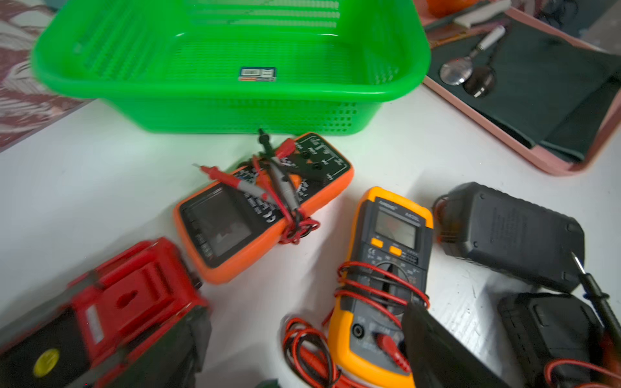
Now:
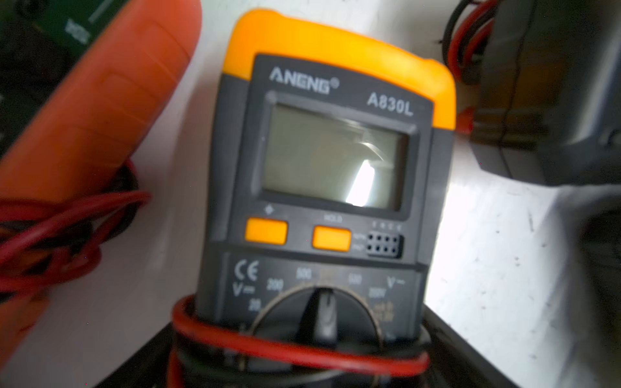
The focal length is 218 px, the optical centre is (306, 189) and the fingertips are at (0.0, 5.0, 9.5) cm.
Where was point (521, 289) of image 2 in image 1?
[472, 326]
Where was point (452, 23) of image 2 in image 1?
[435, 203]
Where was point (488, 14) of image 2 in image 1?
[446, 204]
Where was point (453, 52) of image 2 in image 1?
[436, 212]
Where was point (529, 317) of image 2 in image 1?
[477, 344]
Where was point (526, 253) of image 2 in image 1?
[473, 308]
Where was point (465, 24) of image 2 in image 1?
[439, 205]
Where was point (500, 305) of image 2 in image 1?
[461, 332]
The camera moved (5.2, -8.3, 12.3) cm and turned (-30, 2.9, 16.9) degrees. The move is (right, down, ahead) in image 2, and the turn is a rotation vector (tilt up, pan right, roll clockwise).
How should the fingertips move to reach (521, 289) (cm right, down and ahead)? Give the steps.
Match in image 1: (472, 326)
Lens distortion: small
With the camera's turn undone = (472, 326) rotated by (30, -2.9, -16.9) degrees = (451, 154)
Disparity in y = 154 - 289 = -135 px
Pixels from centre = 154 - 189 = -35 px
Depth = (focal length * move down - pixels from centre * move ahead) / disparity = (218 * (-8.3) - (-35) * 12.3) / (-135) = (-1809.4 - (-430.5)) / (-135) = -1378.9 / (-135) = 10.2 cm
Right of the camera ≈ 10.1 cm
Down from the camera ≈ 4.4 cm
Offset = (right, down, depth) - fingertips = (10.1, 4.4, 10.2) - (0.0, 5.0, 9.5) = (10.1, -0.6, 0.7) cm
Between the fingers? no
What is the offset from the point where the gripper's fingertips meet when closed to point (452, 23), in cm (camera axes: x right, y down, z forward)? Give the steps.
Match in image 1: (435, 203)
Lens distortion: small
With the camera's turn undone = (435, 203) rotated by (30, -2.9, -16.9) degrees = (420, 40)
Disparity in x = 420 - 452 = -32 px
Pixels from centre = 420 - 306 = 114 px
Depth = (focal length * move right - pixels from centre * move ahead) / disparity = (218 * 5.2 - 114 * 12.3) / (-32) = (1133.6 - 1402.2) / (-32) = -268.6 / (-32) = 8.4 cm
Right of the camera ≈ 5.7 cm
Down from the camera ≈ -6.0 cm
Offset = (right, down, depth) - fingertips = (5.7, -6.0, 8.4) - (0.0, 5.0, 9.5) = (5.7, -11.0, -1.1) cm
Between the fingers? no
